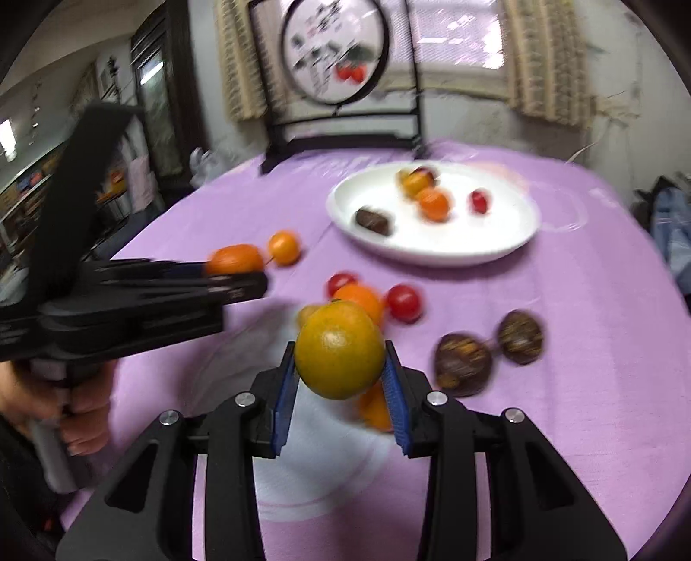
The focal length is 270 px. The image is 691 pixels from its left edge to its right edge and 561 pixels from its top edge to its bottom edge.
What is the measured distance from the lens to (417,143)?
0.419m

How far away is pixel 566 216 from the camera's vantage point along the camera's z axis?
0.262 m

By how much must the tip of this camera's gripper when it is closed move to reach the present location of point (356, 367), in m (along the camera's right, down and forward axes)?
(0.004, -0.005, -0.033)

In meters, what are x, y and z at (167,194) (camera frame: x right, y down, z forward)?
(-1.246, -0.622, 1.521)

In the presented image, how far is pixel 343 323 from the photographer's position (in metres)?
0.103

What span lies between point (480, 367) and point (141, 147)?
2.282 meters

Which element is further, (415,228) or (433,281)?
(415,228)

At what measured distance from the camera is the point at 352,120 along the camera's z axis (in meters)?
1.030

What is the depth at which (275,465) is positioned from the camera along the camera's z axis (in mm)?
129

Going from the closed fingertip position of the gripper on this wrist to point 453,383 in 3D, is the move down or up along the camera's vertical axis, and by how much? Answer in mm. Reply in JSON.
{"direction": "down", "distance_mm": 23}

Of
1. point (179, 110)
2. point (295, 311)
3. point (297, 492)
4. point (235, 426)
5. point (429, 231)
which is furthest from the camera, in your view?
point (179, 110)

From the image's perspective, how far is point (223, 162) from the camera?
112.4cm

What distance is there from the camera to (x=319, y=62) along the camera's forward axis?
0.404 m

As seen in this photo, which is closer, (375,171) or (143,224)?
(375,171)

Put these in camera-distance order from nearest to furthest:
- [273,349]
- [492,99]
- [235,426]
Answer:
[235,426] → [273,349] → [492,99]

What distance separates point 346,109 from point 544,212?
3.350 ft

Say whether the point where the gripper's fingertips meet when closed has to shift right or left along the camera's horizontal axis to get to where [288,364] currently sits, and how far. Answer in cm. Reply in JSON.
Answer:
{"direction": "left", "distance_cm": 2.2}

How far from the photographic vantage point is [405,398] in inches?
3.05

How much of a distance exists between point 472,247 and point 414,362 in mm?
146

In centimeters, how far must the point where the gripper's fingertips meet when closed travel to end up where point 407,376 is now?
4.5

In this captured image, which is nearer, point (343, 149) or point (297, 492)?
point (297, 492)

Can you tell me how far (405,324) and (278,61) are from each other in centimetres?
126.4

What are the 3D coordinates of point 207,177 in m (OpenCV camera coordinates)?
(-0.644, -0.499, 1.080)

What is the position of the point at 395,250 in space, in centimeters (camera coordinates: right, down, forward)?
(4.5, -2.7, 22.3)

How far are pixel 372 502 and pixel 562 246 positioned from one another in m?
0.310

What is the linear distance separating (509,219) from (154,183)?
2.121m

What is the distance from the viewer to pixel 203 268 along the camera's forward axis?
0.169 m
